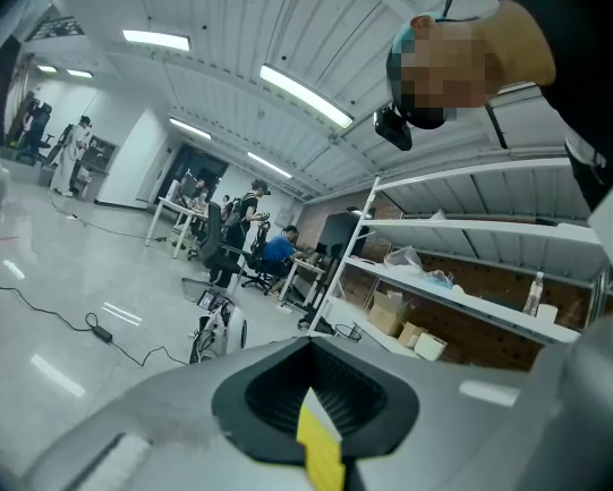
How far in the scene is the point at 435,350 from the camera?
701 mm

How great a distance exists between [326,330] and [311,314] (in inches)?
11.63

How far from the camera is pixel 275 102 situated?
2015mm

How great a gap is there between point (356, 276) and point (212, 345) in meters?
1.899

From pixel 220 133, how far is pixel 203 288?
364.1cm

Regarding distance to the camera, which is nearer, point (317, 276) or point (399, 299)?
point (399, 299)

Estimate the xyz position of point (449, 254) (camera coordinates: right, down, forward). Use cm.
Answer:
(124.3, 7.1, 124.8)

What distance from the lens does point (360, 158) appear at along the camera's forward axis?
8.318ft

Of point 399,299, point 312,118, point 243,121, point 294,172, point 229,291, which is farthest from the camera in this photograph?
point 294,172

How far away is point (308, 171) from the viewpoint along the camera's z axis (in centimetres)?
403.4

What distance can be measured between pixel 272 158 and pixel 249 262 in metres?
2.767

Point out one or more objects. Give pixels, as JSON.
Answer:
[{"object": "yellow strip", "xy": [324, 457]}, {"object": "cable", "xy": [51, 312]}, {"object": "shiny floor", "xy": [5, 341]}]

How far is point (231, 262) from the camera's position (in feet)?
5.470

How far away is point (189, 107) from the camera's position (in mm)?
2771

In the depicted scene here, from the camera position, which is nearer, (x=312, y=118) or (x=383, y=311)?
(x=383, y=311)

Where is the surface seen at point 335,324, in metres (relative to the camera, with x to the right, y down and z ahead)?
(0.394, 1.056, 2.142)

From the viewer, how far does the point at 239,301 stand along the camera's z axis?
186.9 centimetres

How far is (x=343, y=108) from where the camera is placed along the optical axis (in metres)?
1.870
